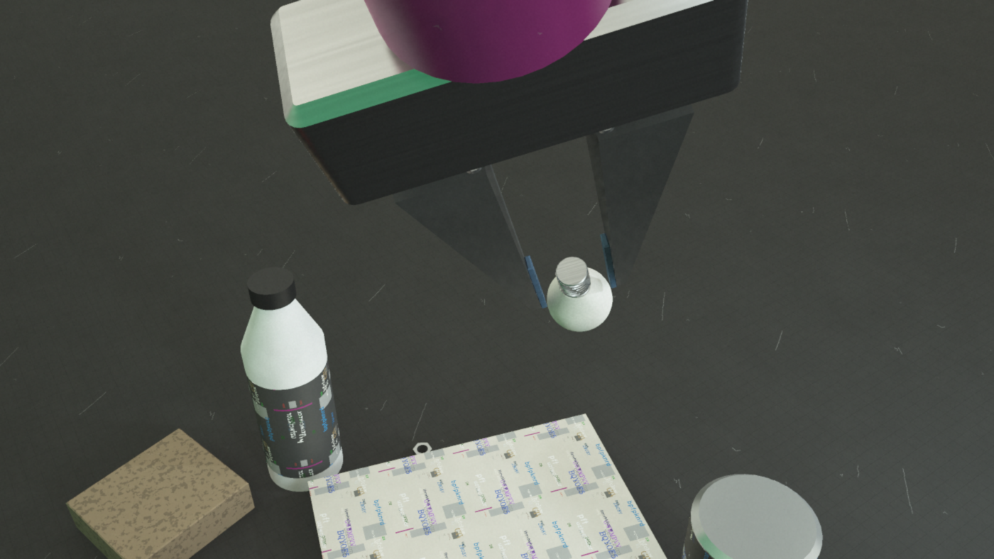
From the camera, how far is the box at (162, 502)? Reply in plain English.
From where the picture was taken, the box at (162, 502) is about 622 millimeters away.
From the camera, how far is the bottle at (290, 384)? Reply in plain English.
From where the picture was taken, the bottle at (290, 384) is about 601 millimeters away.
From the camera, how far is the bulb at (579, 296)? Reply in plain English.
From where the picture was taken, the bulb at (579, 296) is about 327 millimeters away.
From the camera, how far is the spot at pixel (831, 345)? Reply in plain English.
From where the picture was taken, the spot at pixel (831, 345) is about 797 millimeters away.
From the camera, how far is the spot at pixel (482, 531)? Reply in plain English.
From where the picture was taken, the spot at pixel (482, 531) is about 606 millimeters away.
